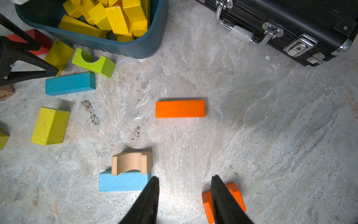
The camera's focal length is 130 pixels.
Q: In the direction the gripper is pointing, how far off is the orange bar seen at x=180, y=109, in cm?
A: 14.2
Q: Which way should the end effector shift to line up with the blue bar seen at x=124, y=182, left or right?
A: left
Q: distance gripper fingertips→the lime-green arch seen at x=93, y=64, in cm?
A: 24.5
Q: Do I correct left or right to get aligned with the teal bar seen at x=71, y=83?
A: left
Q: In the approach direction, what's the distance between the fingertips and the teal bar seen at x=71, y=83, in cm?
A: 17.2
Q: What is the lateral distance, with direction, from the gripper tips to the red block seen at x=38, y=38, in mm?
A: left 281
